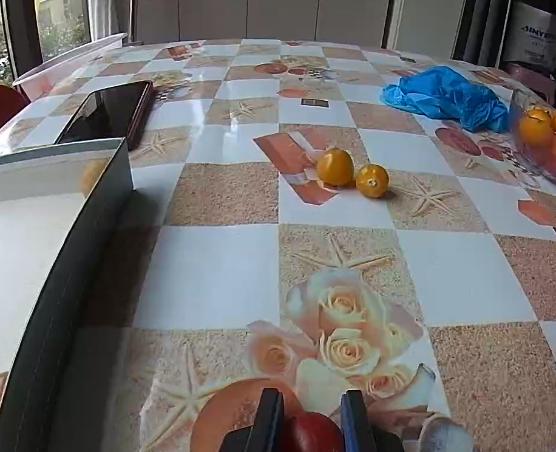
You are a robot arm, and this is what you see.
Can you tell if pixel 146,174 is closer to the camera than pixel 476,28? Reply YES or NO.
YES
From the camera, how far is pixel 52,89 in mm?
Approximately 424 mm
Depth estimate for pixel 406,291, please. In mm, please.
Approximately 164 mm
Please tell me the depth of pixel 135,75 as seen from the camera. In mm, please.
Approximately 441 mm
For this photo, is pixel 240,169 or pixel 209,438 closer to the camera?
Pixel 209,438
What is the direct line distance between pixel 476,28 and pixel 52,89 in mm?
Approximately 1537 mm
